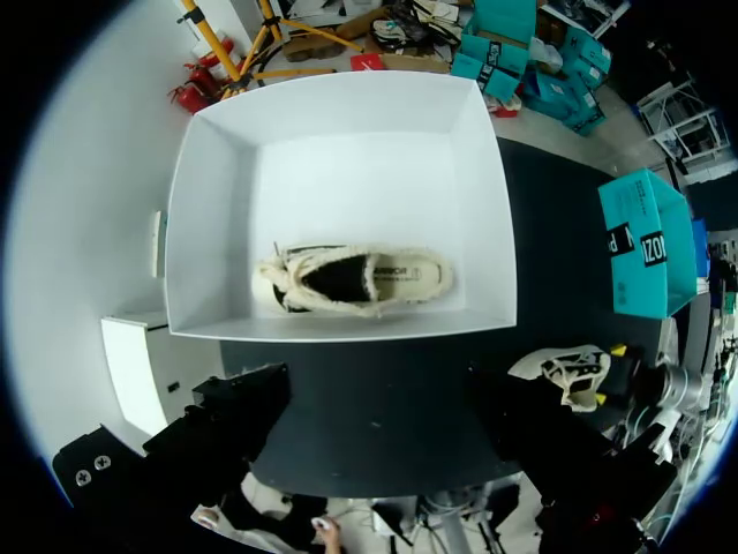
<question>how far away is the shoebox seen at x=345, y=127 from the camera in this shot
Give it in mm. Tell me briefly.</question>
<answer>Around 324 mm.</answer>
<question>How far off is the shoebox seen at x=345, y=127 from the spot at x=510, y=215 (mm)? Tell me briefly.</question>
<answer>~278 mm</answer>
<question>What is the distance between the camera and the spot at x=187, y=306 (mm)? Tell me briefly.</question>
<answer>242 mm from the camera.</answer>
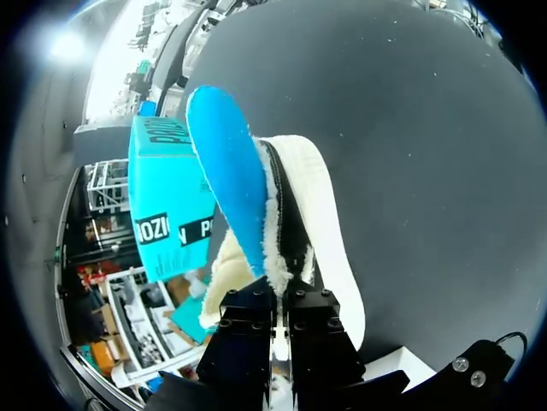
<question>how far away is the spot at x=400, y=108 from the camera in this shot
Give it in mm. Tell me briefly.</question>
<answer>Around 122 mm.</answer>
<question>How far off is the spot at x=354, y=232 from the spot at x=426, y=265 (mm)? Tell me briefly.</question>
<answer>~85 mm</answer>
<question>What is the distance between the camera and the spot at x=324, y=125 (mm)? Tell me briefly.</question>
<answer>177 mm from the camera.</answer>
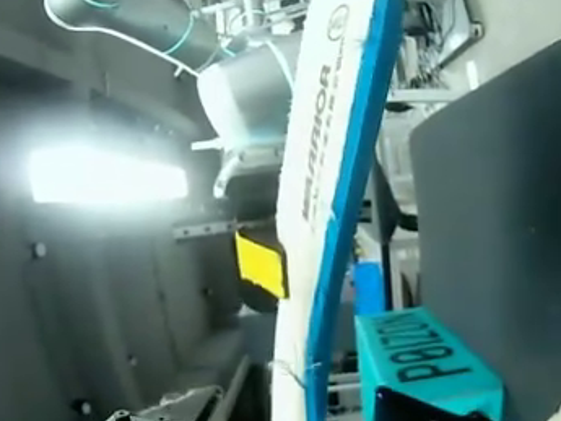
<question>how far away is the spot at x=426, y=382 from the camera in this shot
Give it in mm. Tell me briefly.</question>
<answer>Around 364 mm.</answer>
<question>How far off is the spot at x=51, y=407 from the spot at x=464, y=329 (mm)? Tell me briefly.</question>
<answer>~3006 mm</answer>
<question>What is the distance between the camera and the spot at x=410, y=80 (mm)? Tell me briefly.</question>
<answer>2651 mm from the camera.</answer>
